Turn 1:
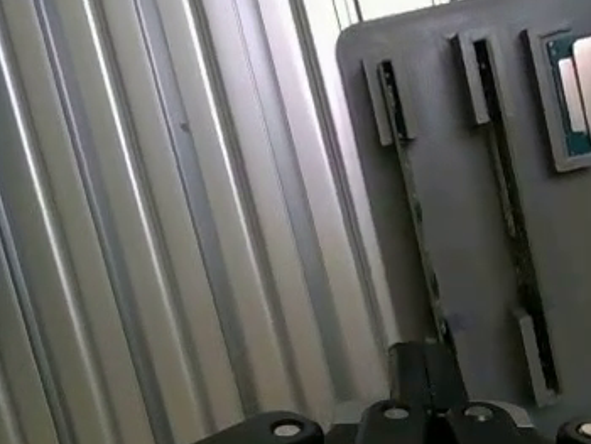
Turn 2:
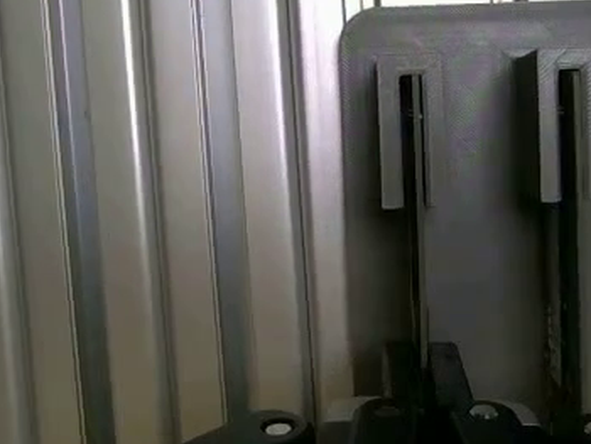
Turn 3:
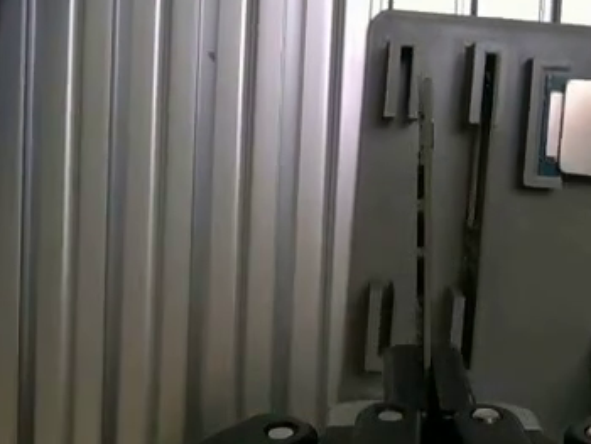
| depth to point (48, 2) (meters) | 0.317 |
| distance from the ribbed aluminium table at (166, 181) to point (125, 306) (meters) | 0.062 |
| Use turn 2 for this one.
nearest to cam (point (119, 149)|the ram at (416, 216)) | ram at (416, 216) |
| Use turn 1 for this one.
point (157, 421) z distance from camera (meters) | 0.300 |
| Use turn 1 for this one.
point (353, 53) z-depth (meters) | 0.265 |
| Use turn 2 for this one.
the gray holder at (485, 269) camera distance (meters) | 0.171 |
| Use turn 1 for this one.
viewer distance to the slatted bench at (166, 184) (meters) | 0.288 |
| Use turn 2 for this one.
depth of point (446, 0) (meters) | 0.171 |
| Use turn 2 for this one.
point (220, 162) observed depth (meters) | 0.186 |
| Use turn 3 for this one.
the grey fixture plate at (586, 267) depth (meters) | 0.298 |
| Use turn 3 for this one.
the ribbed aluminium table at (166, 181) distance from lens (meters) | 0.320 |
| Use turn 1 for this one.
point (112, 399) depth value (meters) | 0.300 |
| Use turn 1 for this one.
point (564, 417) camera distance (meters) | 0.271 |
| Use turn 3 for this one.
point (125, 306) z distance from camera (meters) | 0.328 |
